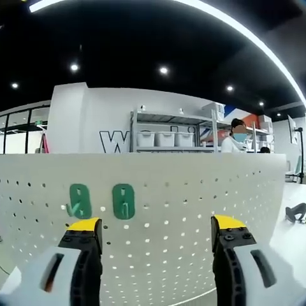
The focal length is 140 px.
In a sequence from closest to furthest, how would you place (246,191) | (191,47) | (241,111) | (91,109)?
(246,191) < (191,47) < (91,109) < (241,111)

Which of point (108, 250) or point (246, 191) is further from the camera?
point (246, 191)

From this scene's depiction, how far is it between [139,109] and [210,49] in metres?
1.798

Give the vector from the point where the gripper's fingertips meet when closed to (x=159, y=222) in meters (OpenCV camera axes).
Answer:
(0.009, 0.034, 0.032)

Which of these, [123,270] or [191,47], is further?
[191,47]

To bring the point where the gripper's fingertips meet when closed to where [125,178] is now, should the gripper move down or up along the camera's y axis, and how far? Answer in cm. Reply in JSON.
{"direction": "up", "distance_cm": 2.5}

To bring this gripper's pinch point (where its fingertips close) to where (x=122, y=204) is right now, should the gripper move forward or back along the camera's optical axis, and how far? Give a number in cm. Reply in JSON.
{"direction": "forward", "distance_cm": 2.2}

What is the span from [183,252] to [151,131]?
2595 mm

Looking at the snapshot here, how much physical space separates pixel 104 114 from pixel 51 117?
1.108 m

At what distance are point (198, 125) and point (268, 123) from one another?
2892mm

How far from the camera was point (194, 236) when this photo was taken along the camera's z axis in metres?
0.168

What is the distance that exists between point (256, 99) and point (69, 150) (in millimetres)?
5149

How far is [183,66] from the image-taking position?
2331mm

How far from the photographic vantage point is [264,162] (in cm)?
21.4

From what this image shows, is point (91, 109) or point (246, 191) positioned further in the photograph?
point (91, 109)

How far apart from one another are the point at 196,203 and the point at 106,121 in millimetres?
2608

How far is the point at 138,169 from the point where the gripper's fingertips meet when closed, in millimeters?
46

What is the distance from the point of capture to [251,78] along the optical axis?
2.268 metres

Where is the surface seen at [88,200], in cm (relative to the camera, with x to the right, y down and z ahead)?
(-7.4, 5.4, 13.5)

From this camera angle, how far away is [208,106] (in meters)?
2.691

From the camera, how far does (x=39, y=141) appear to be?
7.843 ft

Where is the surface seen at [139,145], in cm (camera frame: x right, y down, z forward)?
(-21.1, -12.3, 207.1)

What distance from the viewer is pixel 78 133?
6.933 ft

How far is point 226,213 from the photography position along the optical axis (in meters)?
0.183

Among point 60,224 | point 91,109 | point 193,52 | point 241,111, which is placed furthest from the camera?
point 241,111

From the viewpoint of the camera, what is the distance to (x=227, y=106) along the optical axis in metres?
3.364

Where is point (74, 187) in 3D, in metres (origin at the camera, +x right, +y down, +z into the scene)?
(-0.090, 0.038, 0.132)
